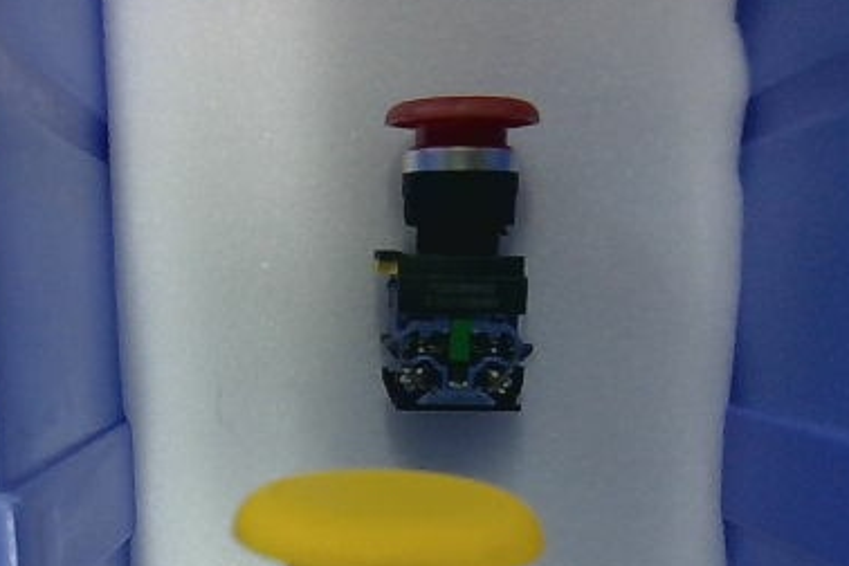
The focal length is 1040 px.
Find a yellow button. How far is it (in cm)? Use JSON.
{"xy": [421, 535], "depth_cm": 13.9}
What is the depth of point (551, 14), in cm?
27.9
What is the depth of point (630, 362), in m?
0.29
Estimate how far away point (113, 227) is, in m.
0.29
